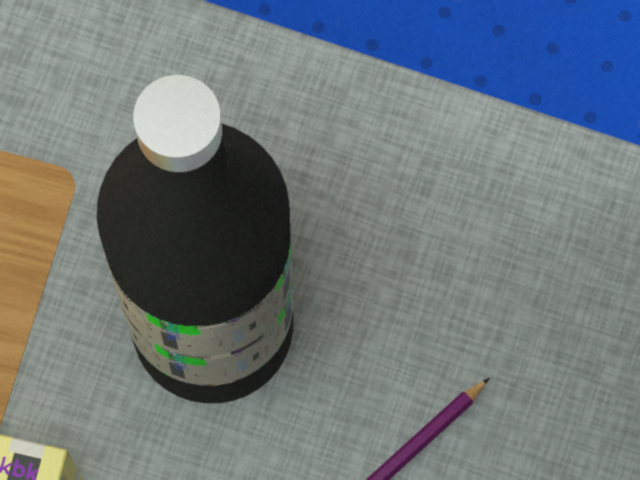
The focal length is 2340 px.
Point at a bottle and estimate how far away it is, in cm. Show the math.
Position in the image: (199, 246)
Edges: (101, 242), (290, 235)
Size in pixels = √((290 - 101)² + (242 - 235)²) = 189 px
Real size ≈ 7.4 cm
Distance = focal length × real size / size in pixels = 2340 × 7.4 / 189 = 91.6 cm
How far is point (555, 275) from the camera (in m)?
1.10
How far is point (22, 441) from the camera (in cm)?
100.8
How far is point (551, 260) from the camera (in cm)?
110.5
